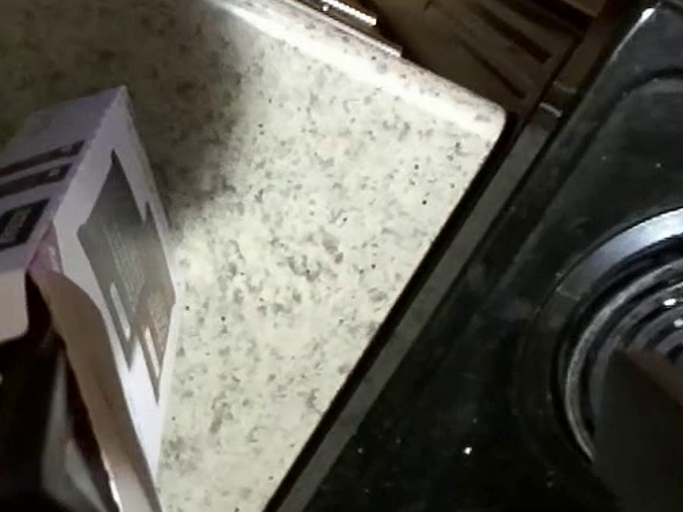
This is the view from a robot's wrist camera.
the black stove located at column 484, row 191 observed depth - 57 cm
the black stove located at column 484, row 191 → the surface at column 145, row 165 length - 19 cm
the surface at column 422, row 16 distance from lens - 87 cm
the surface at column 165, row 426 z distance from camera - 62 cm
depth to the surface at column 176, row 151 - 55 cm
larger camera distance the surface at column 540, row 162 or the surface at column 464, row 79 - The surface at column 464, row 79
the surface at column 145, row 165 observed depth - 52 cm
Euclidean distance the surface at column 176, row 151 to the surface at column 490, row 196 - 17 cm
